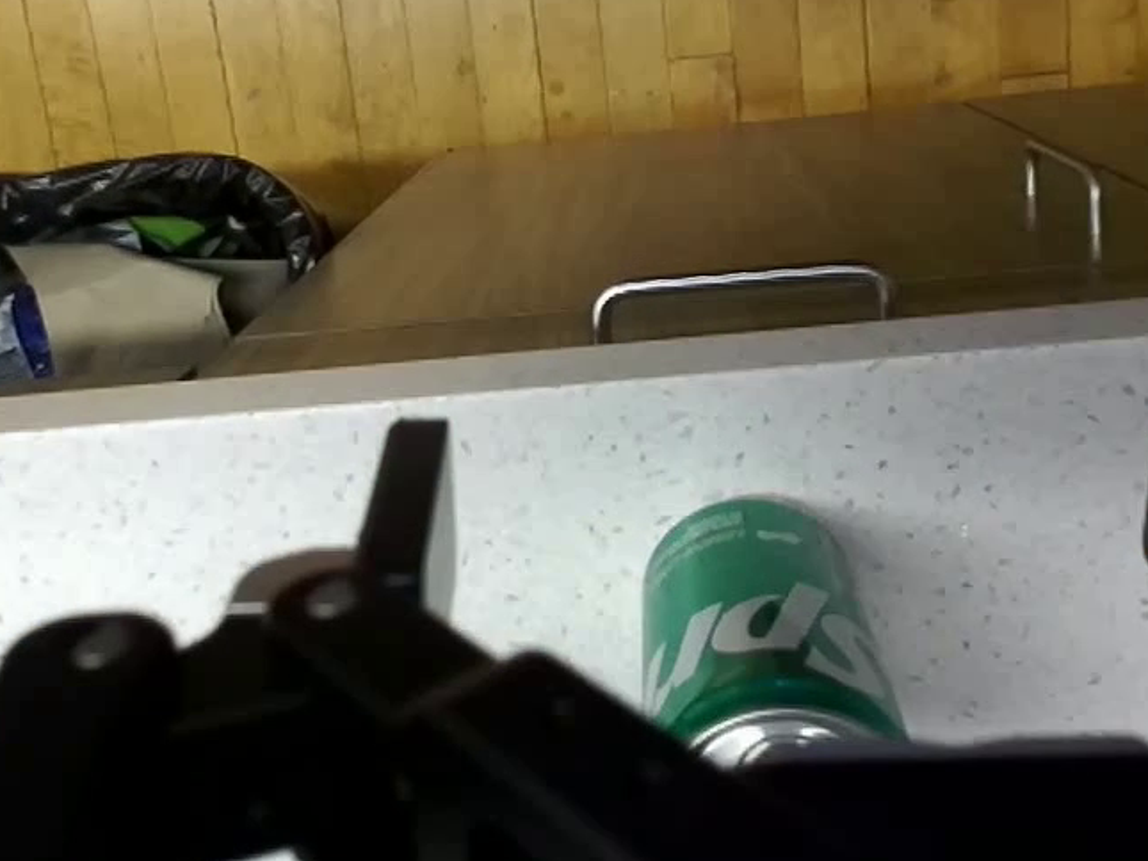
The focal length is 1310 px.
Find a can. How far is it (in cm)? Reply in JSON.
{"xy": [764, 680], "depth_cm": 26.5}
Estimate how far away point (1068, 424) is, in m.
0.34
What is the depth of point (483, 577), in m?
0.36
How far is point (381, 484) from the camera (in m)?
0.14
